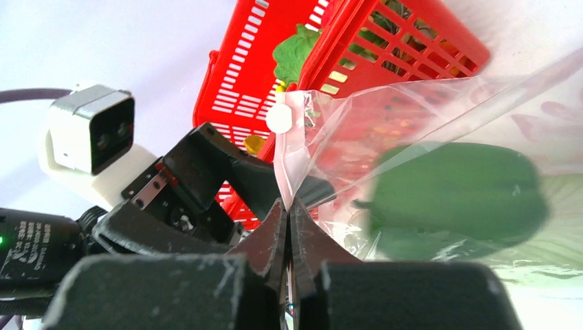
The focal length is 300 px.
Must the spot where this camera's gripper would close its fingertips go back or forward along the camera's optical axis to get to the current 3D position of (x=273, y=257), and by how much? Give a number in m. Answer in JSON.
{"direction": "back", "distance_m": 0.074}

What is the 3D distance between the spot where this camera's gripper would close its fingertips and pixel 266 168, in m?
0.092

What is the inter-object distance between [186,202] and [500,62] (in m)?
0.386

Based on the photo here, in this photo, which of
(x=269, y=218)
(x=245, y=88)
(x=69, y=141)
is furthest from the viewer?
(x=245, y=88)

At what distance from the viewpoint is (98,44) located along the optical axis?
71.9 cm

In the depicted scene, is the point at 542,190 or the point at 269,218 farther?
the point at 542,190

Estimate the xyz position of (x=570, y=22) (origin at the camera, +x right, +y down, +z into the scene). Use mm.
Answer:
(289, -146, 301)

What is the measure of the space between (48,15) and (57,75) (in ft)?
0.426

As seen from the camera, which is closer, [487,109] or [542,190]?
[542,190]

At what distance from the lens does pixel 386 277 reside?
1.23 inches

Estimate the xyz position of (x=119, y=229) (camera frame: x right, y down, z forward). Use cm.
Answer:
(-8.3, 3.2, 14.5)

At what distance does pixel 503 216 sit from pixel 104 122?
0.310m

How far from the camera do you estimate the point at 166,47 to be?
784 millimetres

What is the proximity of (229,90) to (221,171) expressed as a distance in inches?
15.88

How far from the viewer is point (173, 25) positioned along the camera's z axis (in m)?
0.780

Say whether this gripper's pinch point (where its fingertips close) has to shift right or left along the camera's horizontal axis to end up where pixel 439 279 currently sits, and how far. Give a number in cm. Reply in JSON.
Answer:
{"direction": "right", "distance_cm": 1.7}

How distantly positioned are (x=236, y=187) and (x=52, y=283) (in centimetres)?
13.5

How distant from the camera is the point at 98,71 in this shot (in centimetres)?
74.1

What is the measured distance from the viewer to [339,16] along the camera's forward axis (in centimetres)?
23.7

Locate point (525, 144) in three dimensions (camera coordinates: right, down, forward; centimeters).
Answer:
(21.6, -1.9, 26.5)

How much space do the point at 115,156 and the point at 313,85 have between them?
174mm

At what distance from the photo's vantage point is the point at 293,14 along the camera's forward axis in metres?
0.523

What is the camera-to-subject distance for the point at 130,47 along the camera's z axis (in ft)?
2.459

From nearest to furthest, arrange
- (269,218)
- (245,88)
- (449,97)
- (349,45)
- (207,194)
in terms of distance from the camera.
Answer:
(269,218) < (207,194) < (349,45) < (449,97) < (245,88)

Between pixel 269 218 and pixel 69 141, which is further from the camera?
pixel 69 141

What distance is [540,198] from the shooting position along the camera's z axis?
24.7cm

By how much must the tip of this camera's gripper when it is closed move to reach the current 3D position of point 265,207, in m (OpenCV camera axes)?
(-0.019, 0.018, 0.104)
